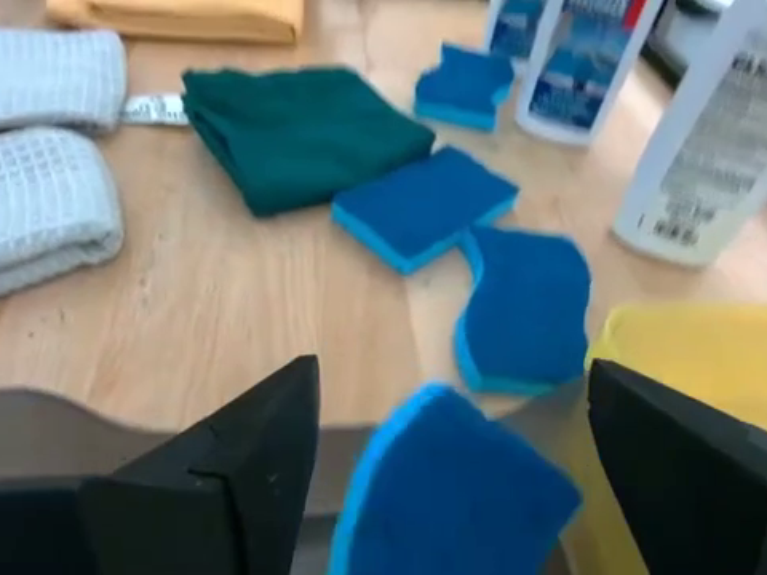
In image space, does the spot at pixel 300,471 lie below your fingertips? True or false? True.
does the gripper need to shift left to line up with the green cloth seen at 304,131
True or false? true
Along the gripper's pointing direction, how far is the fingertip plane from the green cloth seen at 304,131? Roughly 24.4 centimeters ahead of the tips.
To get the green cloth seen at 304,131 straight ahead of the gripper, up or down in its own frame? It's up.
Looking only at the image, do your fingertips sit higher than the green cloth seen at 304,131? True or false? False.
